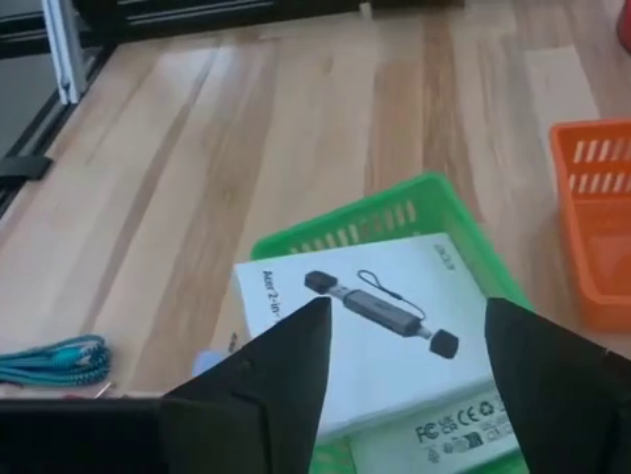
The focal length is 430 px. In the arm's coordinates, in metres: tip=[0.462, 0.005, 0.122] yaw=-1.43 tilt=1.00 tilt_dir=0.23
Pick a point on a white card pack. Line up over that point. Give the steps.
White card pack: at (368, 349)
Where the gripper would land: (422, 392)
Error right in the picture: about -0.021 m
Error up in the picture: about 0.018 m
Picture right, in the arm's axes = (cos(yaw), sin(yaw)) = (cos(-1.43), sin(-1.43)) = (0.140, -0.990)
Picture up, in the arm's axes = (-sin(yaw), cos(yaw)) = (0.990, 0.140)
Move = error right * picture right + error up * picture up = -0.021 * (0.140, -0.990) + 0.018 * (0.990, 0.140) = (0.015, 0.023) m
Target = tip + move = (0.462, 0.005) + (0.015, 0.023) = (0.477, 0.028) m
Distance to move = sqrt(0.015^2 + 0.023^2) = 0.027 m
Lined up to begin with (within 0.02 m)? 0.027 >= 0.02, so no
